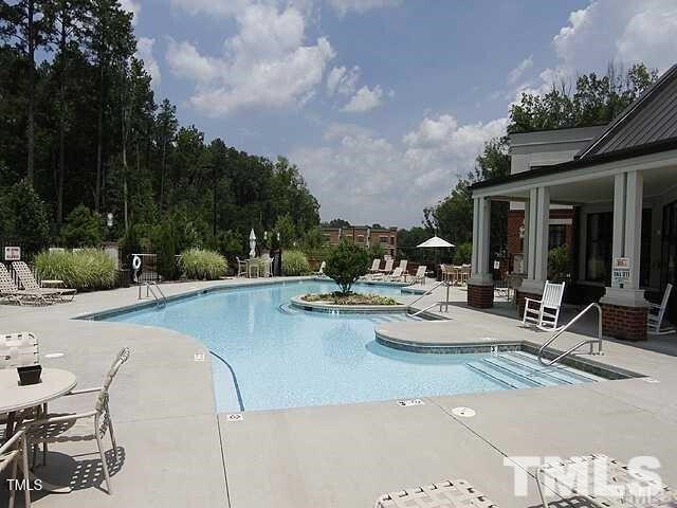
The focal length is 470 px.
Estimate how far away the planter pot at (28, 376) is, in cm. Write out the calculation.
Opposite edges: (17, 372), (41, 372)
Real span ≈ 15.3 cm
Apparent span = 41 - 17 = 24 px
Distance from the camera = focal length × real span / apparent span = 470 × 15.3 / 24 = 299.6 cm
